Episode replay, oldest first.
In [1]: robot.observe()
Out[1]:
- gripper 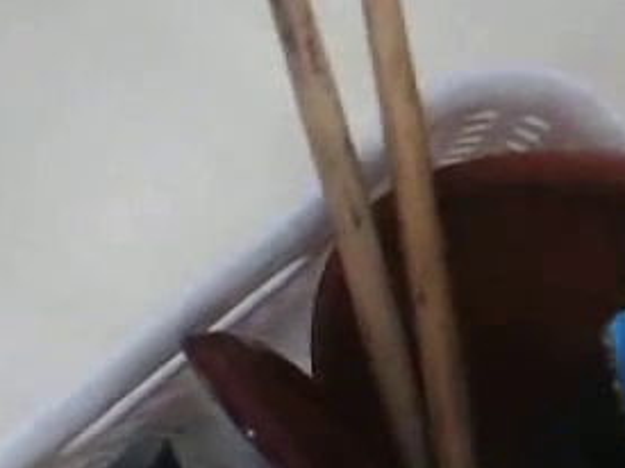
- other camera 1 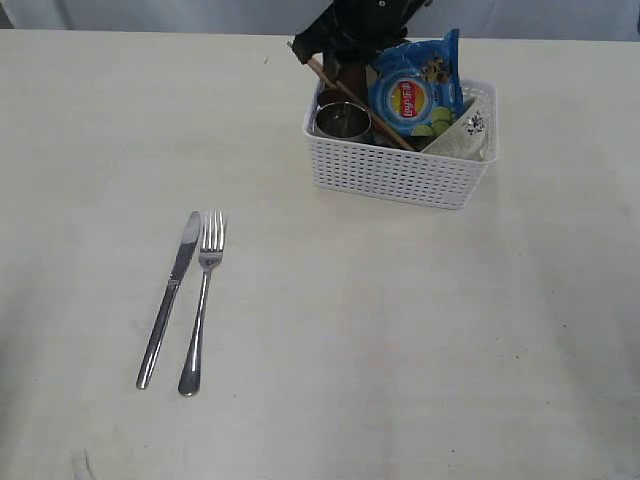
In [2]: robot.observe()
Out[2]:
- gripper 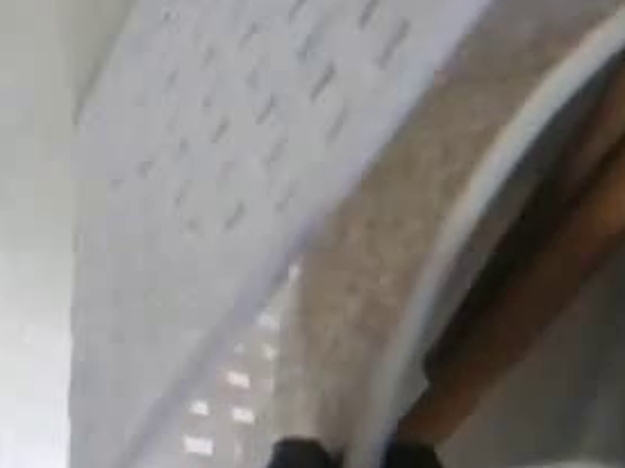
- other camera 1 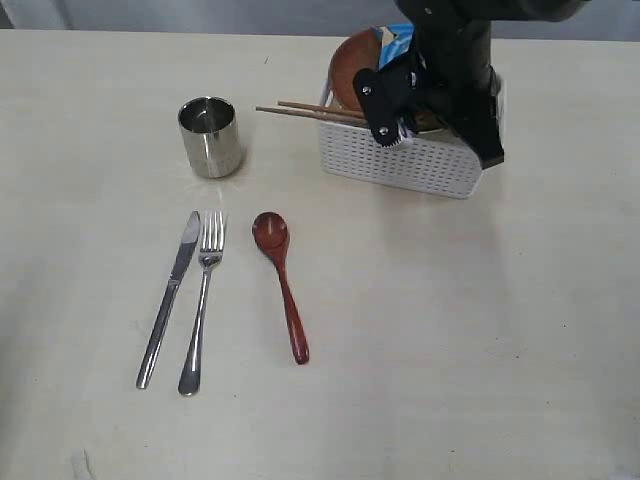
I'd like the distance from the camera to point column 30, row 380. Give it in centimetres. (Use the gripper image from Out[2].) Roughly 23.6 centimeters.
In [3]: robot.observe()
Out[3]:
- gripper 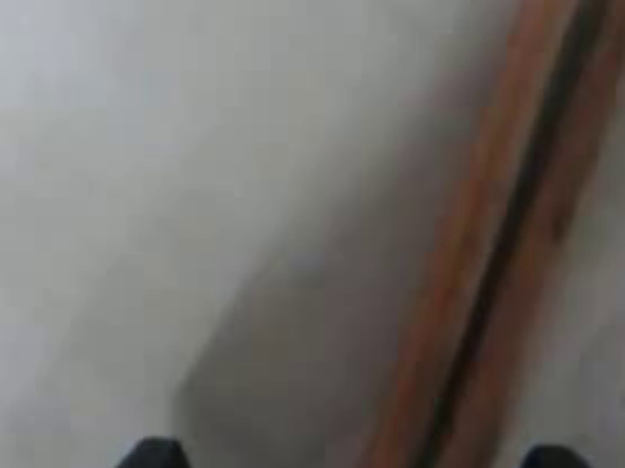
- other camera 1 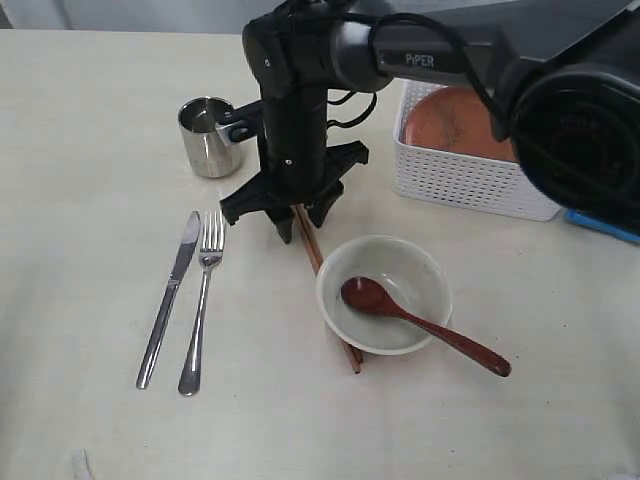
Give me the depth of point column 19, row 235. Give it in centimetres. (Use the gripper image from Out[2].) Roughly 20.9 centimeters.
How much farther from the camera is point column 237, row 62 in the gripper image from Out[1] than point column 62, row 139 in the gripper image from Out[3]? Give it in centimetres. 13.7 centimeters.
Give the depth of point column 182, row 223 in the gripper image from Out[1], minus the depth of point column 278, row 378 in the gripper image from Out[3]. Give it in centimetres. 12.4 centimeters.
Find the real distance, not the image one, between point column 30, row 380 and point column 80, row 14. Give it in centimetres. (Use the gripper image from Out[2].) Roughly 8.9 centimeters.
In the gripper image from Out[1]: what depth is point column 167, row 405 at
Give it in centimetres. Roughly 24.3 centimeters.
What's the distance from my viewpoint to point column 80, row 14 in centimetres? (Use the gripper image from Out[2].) Roughly 18.1 centimeters.
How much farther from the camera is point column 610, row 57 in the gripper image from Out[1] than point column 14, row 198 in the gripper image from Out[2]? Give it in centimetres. 5.0 centimeters.
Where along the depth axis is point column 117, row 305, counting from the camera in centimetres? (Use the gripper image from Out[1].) Roughly 24.6 centimeters.
